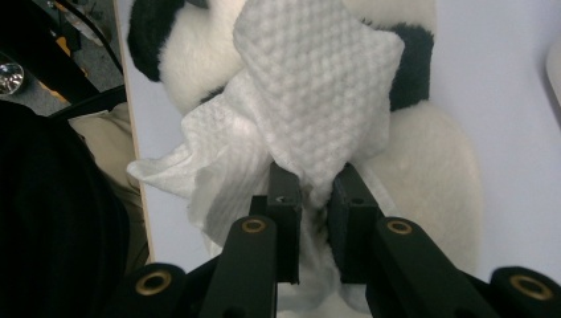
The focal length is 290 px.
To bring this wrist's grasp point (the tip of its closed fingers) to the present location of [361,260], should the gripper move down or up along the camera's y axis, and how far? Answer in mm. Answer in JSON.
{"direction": "down", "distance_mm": 20}

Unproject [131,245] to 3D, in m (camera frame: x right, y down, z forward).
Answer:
(-0.173, 0.101, 0.332)

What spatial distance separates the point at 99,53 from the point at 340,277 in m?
1.301

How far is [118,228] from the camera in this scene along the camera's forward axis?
32.0cm

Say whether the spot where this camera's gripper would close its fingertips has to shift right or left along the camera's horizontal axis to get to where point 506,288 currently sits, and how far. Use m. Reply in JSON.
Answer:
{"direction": "right", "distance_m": 0.032}

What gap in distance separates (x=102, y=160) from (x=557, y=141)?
0.424 metres

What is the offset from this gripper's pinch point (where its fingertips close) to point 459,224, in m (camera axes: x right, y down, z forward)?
(0.106, 0.035, 0.070)

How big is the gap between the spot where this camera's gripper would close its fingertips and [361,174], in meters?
0.023

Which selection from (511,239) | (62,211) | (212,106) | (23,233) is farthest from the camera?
(62,211)

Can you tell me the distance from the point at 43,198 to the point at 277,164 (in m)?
0.296

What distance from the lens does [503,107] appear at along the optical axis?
0.211m

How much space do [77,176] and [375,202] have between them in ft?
1.102

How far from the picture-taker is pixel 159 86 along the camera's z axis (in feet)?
0.823

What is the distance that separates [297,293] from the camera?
0.299 feet

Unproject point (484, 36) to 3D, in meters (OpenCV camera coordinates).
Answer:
(0.162, -0.097, 0.226)

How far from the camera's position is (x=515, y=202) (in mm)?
194

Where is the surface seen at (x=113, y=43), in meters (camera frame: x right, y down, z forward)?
(-0.637, -0.442, 1.088)

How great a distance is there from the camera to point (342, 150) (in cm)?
8.9

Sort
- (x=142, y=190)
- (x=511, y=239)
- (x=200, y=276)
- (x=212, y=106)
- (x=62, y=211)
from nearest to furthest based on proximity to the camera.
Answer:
(x=200, y=276)
(x=212, y=106)
(x=511, y=239)
(x=142, y=190)
(x=62, y=211)

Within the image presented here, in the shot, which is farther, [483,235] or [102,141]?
[102,141]

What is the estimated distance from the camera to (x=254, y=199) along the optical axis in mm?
90

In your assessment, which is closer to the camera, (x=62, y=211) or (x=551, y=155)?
(x=551, y=155)

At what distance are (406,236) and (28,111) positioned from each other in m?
0.424

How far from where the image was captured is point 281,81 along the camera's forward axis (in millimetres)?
80

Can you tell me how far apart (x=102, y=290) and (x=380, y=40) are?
0.348 m

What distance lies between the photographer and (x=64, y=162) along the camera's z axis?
1.000 feet

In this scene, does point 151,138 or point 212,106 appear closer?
point 212,106
